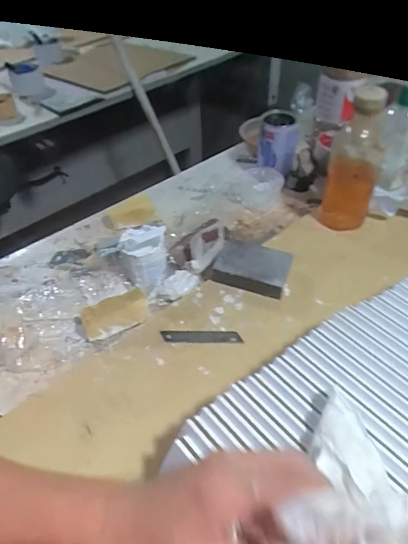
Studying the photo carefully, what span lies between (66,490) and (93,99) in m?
0.977

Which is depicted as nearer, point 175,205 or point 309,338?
point 309,338

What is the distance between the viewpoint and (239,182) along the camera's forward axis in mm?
750

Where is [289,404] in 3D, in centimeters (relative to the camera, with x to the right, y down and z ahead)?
(7.7, 11.9, 37.2)

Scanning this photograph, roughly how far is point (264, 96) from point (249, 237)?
1.036 metres

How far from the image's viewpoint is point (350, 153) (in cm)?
58.0

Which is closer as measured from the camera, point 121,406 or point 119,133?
point 121,406

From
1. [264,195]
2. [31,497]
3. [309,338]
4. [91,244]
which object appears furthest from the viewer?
[264,195]

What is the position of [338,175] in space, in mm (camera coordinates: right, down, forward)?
(193, -138, 590)

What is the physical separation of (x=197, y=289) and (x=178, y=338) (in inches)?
3.21

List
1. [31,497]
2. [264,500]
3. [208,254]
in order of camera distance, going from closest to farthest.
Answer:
1. [264,500]
2. [31,497]
3. [208,254]

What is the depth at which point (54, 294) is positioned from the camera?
1.919 feet

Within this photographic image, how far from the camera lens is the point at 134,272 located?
568 mm

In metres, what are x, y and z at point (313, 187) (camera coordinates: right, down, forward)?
(0.202, -0.155, 0.760)

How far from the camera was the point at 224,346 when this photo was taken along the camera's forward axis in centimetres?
50.2

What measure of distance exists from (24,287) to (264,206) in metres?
0.411

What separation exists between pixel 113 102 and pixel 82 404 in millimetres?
890

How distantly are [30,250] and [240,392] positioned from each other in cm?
43.9

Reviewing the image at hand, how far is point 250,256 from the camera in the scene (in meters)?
0.575

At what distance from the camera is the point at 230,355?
0.492 metres

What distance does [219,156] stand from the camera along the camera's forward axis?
2.783 ft

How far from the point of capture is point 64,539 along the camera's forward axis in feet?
0.826

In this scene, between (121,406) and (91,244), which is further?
(91,244)
